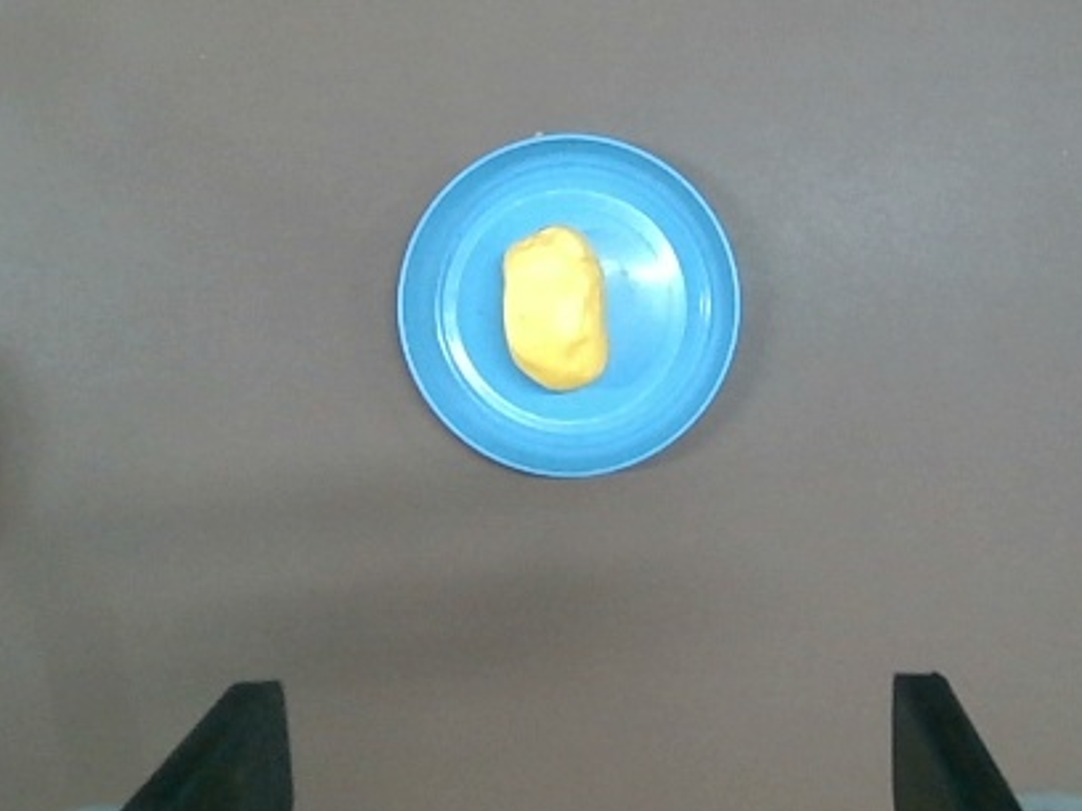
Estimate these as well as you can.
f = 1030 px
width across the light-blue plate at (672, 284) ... 8 inches
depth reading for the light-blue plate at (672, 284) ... 24 inches
